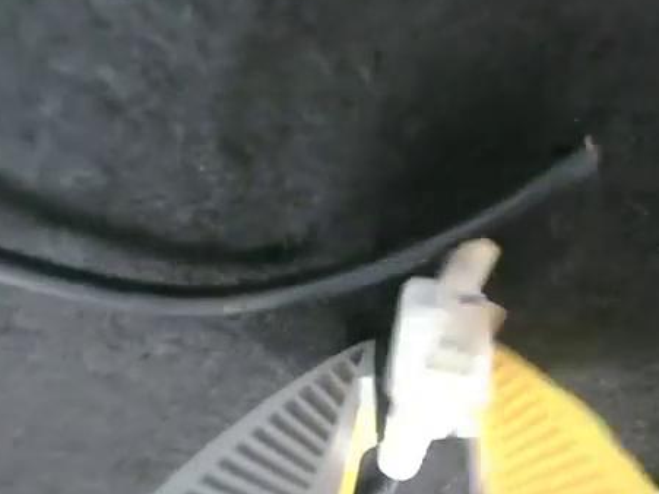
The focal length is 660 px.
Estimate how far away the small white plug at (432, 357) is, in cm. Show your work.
Actual span ≈ 1.6 cm
Endpoints: (391, 350), (490, 369)
Span in the image = sqrt((490 - 391)^2 + (369 - 350)^2) = 101 px
Depth = focal length * actual span / span in the image = 660 * 1.6 / 101 = 10.5 cm
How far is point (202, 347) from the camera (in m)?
0.111
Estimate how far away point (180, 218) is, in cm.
9.8
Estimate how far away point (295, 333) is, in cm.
11.2
